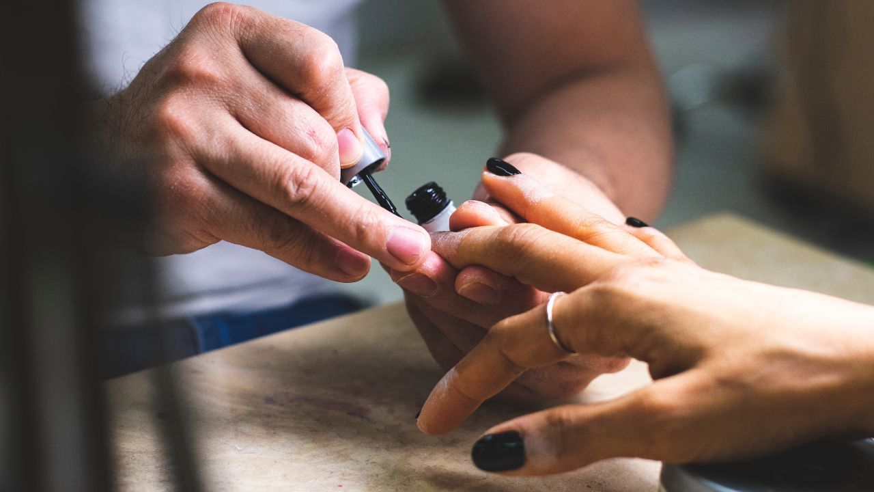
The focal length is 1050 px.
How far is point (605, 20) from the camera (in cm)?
48.7
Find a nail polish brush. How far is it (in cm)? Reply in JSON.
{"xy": [367, 173], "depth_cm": 33.9}
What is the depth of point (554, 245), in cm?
31.1
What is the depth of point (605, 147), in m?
0.446
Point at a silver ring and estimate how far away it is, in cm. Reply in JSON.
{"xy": [552, 326], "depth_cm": 28.5}
